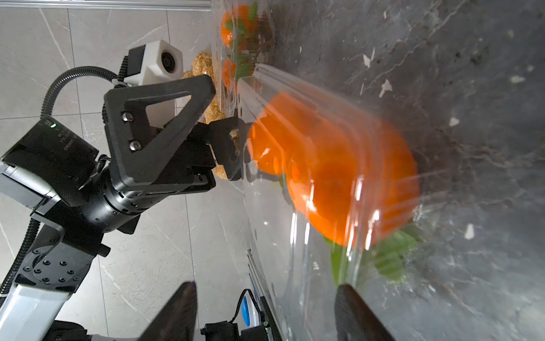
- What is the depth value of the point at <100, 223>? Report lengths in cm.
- approx. 24.9 cm
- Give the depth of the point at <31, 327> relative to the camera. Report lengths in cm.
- approx. 28.0 cm
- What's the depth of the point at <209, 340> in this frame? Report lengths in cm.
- approx. 52.2 cm
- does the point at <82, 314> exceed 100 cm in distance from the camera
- no
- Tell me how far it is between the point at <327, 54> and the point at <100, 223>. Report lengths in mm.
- approx. 257 mm
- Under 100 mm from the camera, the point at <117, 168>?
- no
